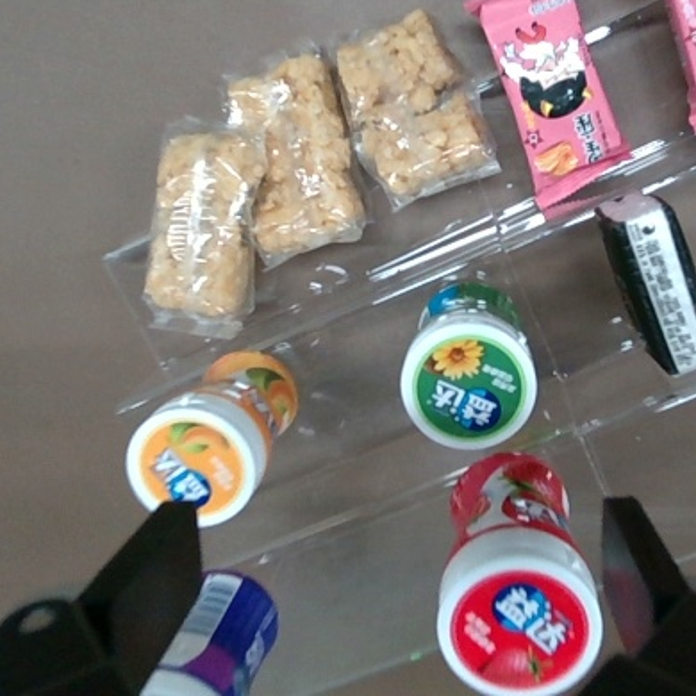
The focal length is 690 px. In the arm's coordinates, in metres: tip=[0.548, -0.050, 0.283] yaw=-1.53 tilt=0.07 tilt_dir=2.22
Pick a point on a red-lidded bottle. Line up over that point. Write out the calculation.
Red-lidded bottle: at (520, 604)
Going straight down, the gripper lands at: (444, 352)
Offset right in the image ~ 0.027 m
Offset up in the image ~ -0.067 m
Image right, in the arm's axes = (cos(yaw), sin(yaw)) = (cos(-1.53), sin(-1.53)) = (0.041, -0.999)
Image up, in the arm's axes = (-sin(yaw), cos(yaw)) = (0.999, 0.041)
Move = offset right * image right + offset up * image up = 0.027 * (0.041, -0.999) + (-0.067) * (0.999, 0.041) = (-0.066, -0.030) m
New position = tip + move = (0.548, -0.050) + (-0.066, -0.030) = (0.482, -0.080) m
Length of the move = sqrt((-0.066)**2 + (-0.030)**2) = 0.072 m
Lined up to begin with (within 0.02 m)? 0.072 >= 0.02, so no
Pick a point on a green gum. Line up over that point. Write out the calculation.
Green gum: at (470, 381)
Going straight down, the gripper lands at: (444, 352)
Offset right in the image ~ 0.010 m
Offset up in the image ~ -0.011 m
Image right, in the arm's axes = (cos(yaw), sin(yaw)) = (cos(-1.53), sin(-1.53)) = (0.041, -0.999)
Image up, in the arm's axes = (-sin(yaw), cos(yaw)) = (0.999, 0.041)
Move = offset right * image right + offset up * image up = 0.010 * (0.041, -0.999) + (-0.011) * (0.999, 0.041) = (-0.011, -0.010) m
New position = tip + move = (0.548, -0.050) + (-0.011, -0.010) = (0.537, -0.060) m
Length of the move = sqrt((-0.011)**2 + (-0.010)**2) = 0.015 m
Lined up to begin with (within 0.02 m)? 0.015 < 0.02, so yes
